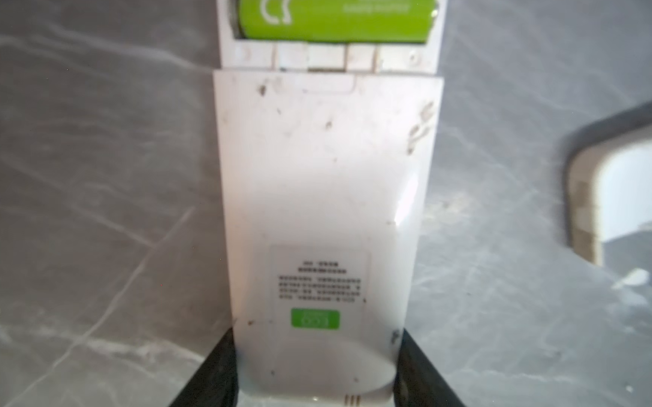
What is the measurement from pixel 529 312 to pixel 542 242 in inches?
1.12

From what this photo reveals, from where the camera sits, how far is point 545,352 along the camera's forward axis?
0.11 m

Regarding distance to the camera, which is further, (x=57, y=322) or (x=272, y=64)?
(x=57, y=322)

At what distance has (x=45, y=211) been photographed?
0.269 feet

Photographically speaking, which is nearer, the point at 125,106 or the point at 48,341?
the point at 125,106

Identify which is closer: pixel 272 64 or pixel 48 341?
pixel 272 64

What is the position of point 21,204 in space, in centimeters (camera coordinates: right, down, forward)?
(-10.3, 0.0, 8.1)

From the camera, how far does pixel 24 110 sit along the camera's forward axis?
73 mm

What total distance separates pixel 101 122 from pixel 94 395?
0.11m

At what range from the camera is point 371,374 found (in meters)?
0.08

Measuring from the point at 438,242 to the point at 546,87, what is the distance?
0.06m

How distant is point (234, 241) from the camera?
0.232 feet

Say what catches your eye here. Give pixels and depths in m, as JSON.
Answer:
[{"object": "batteries", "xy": [335, 13], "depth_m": 0.054}]

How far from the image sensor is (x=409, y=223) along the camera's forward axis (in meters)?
0.07

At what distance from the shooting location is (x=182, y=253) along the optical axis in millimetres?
89

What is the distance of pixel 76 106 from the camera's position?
0.07m

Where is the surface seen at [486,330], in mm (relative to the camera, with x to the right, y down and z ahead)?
(65, 48, 106)

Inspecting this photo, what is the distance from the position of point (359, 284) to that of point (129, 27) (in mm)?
96
